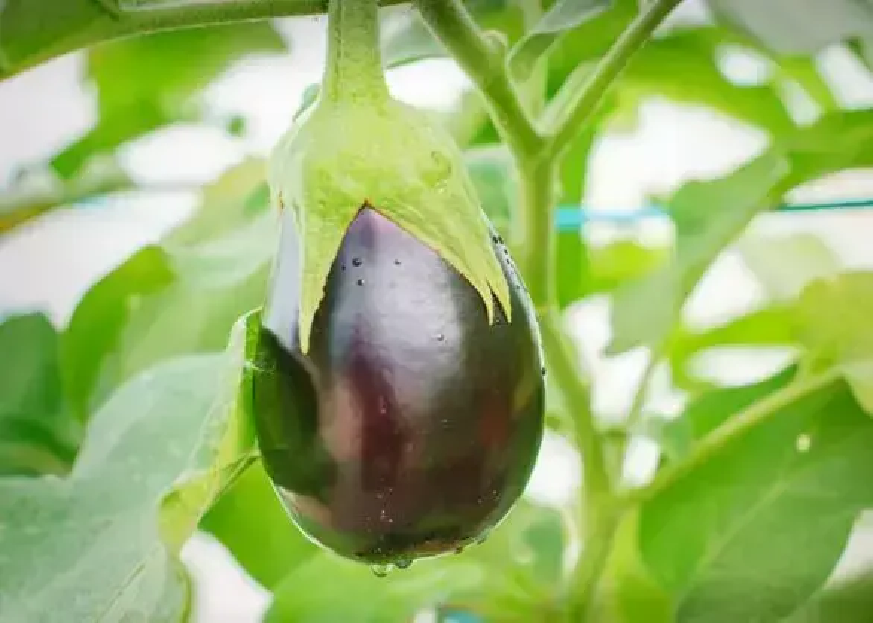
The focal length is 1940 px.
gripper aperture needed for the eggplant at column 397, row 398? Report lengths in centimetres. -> About 9 centimetres
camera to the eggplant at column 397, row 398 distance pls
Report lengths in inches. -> About 25 inches
